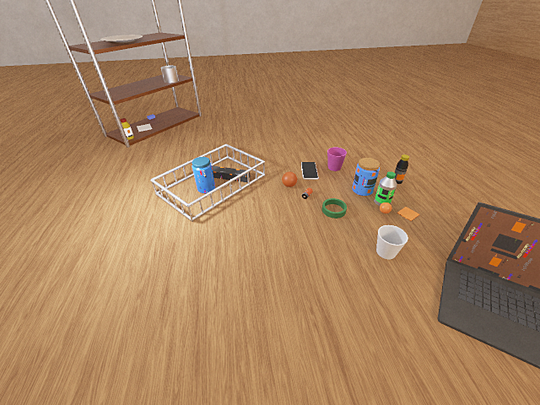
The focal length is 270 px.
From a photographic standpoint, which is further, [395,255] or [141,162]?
[141,162]

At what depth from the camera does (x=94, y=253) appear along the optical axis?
89.8cm

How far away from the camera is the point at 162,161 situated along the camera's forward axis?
4.473 ft

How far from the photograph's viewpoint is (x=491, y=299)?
0.731 meters

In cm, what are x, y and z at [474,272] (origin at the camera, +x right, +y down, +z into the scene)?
(61.2, 21.1, 79.9)

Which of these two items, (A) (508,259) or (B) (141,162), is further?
(B) (141,162)

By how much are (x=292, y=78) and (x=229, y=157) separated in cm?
157.1

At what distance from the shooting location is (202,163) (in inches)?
42.12

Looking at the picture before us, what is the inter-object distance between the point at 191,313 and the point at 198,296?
0.170 ft

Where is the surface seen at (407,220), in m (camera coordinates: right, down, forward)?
(0.514, 0.068, 0.996)

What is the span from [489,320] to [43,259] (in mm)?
1333

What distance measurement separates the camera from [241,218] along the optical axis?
3.354 feet

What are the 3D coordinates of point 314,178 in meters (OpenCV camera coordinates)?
(0.201, -0.109, 1.210)

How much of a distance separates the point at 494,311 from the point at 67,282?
47.73 inches

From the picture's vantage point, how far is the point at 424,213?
102.3 centimetres

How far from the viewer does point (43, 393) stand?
1.932 ft

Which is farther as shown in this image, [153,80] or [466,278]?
[153,80]

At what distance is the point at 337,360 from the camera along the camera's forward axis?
0.630m

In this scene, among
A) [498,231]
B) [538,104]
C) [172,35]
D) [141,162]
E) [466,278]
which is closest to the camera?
[498,231]

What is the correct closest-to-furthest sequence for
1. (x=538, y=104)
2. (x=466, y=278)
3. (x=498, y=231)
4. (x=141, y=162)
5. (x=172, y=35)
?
(x=498, y=231)
(x=466, y=278)
(x=141, y=162)
(x=172, y=35)
(x=538, y=104)

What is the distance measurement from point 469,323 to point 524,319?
0.145 metres

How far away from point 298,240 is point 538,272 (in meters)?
0.664

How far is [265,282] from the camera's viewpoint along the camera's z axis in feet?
2.625
